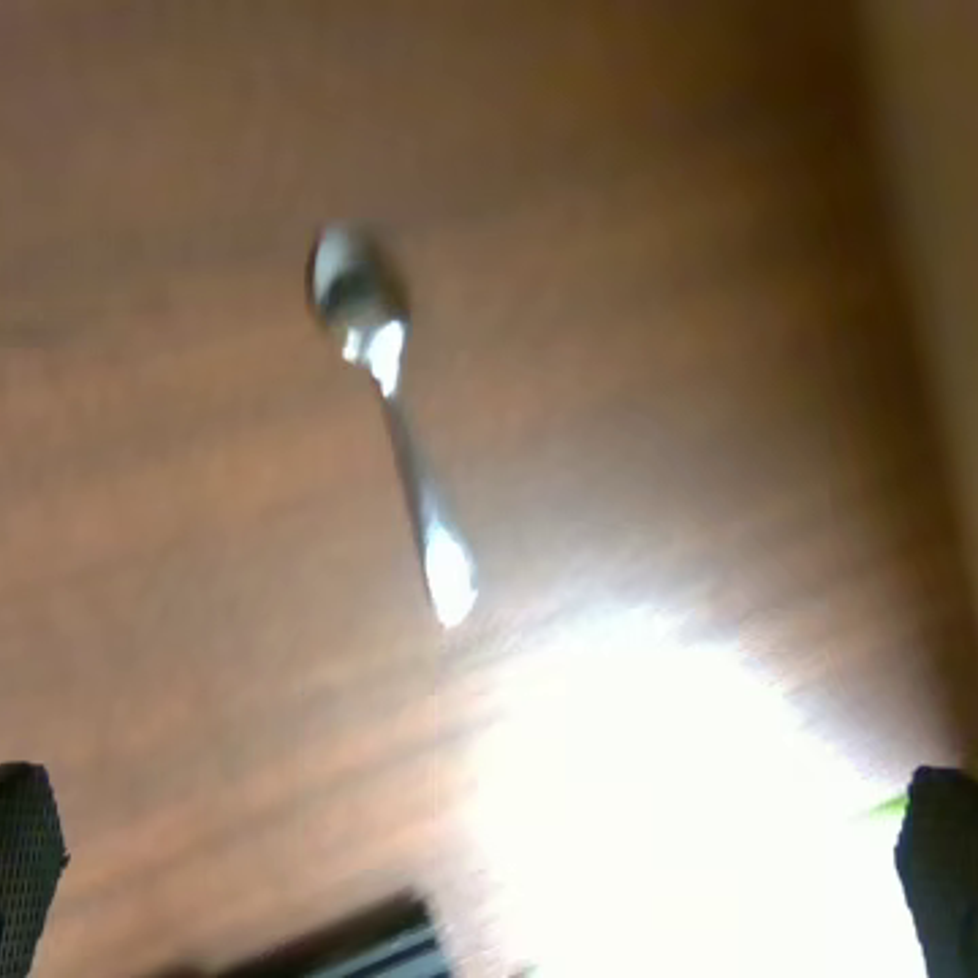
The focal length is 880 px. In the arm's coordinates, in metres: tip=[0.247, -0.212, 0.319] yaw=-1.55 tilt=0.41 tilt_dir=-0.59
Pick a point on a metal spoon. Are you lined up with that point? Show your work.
Metal spoon: at (354, 283)
Going straight down, the gripper lands at: (304, 497)
Error right in the picture ≈ 0.024 m
Error up in the picture ≈ 0.100 m
Picture right, in the arm's axes = (cos(yaw), sin(yaw)) = (cos(-1.55), sin(-1.55)) = (0.021, -1.000)
Picture up, in the arm's axes = (-sin(yaw), cos(yaw)) = (1.000, 0.021)
Move = error right * picture right + error up * picture up = 0.024 * (0.021, -1.000) + 0.100 * (1.000, 0.021) = (0.101, -0.022) m
Target = tip + move = (0.247, -0.212) + (0.101, -0.022) = (0.348, -0.234) m
Distance to move = sqrt(0.101^2 + (-0.022)^2) = 0.103 m
Lined up (within 0.02 m)? 0.103 >= 0.02, so no
